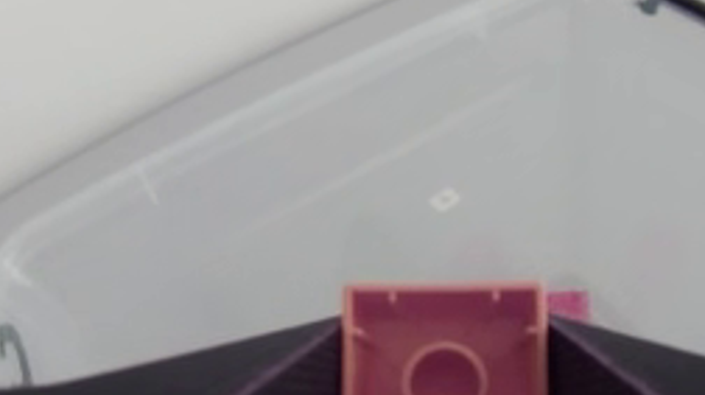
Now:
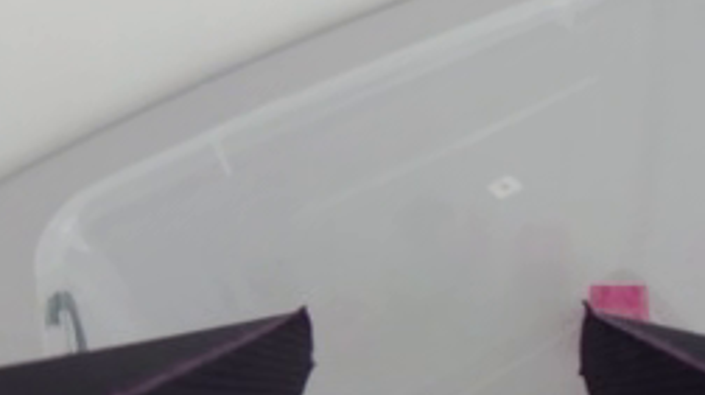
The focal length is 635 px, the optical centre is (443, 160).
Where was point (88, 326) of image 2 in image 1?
[32, 356]
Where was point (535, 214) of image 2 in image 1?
[466, 224]
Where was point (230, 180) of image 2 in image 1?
[159, 208]
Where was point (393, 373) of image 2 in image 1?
hidden
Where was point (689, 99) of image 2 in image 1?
[613, 101]
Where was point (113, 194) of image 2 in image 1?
[49, 227]
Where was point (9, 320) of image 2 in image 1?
out of view
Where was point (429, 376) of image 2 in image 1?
hidden
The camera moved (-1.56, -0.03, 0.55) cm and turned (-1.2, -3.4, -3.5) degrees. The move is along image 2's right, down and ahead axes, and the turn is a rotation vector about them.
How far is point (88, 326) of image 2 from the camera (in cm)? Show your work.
In image 1: (32, 356)
Lens distortion: too large to triangulate
Depth by eye ≈ 16.7 cm
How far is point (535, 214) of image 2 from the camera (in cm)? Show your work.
In image 1: (466, 224)
Lens distortion: small
Corrected for the turn = (466, 224) rotated by (1.2, 3.4, 3.5) degrees = (500, 213)
Shift in x = 500 − 535 = -35 px
Pixels from centre = 500 − 443 = 57 px
Depth = (focal length × move right − pixels from centre × move ahead) ÷ shift = (635 × (-1.56) − 57 × 0.55) ÷ (-35) = (-990.6 − 31.35) ÷ (-35) = -1021.95 ÷ (-35) = 29.2 cm
